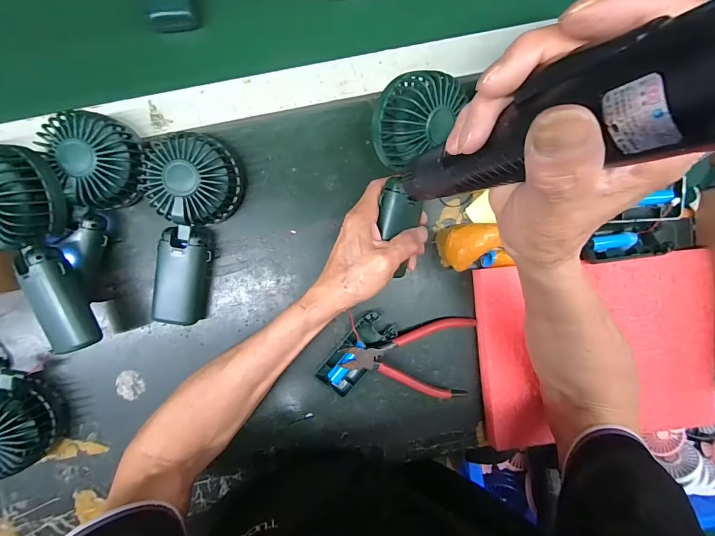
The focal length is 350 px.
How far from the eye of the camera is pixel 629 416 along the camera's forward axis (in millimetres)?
294

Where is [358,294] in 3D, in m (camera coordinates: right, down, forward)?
(0.001, 0.024, 0.312)

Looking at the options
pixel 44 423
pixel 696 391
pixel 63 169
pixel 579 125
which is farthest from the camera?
pixel 696 391

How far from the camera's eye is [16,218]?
0.28m

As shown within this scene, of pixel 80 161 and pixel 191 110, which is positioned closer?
pixel 80 161

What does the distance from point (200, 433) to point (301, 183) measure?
0.26 metres

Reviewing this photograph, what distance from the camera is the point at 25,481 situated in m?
0.37

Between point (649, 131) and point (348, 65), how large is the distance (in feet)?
1.03

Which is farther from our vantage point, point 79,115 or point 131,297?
point 131,297

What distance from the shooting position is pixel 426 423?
1.270ft

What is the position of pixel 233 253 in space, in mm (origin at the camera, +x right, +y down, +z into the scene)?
(-133, -16, 370)

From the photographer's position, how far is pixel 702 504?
0.68m

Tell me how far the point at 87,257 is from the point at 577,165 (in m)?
0.40

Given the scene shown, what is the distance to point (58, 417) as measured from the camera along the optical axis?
13.88 inches

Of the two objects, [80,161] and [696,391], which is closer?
[80,161]

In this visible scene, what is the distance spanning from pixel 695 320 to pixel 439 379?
0.28m

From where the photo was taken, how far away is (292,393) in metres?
0.38

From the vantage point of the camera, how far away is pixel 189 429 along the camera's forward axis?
309 mm

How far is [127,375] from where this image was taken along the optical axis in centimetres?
36.8

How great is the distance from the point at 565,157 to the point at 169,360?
1.299ft

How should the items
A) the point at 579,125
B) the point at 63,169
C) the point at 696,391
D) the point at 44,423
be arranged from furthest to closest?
the point at 696,391
the point at 44,423
the point at 63,169
the point at 579,125

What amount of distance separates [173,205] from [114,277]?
115 mm

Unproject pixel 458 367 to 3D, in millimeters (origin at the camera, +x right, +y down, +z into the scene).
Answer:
(114, 111, 390)
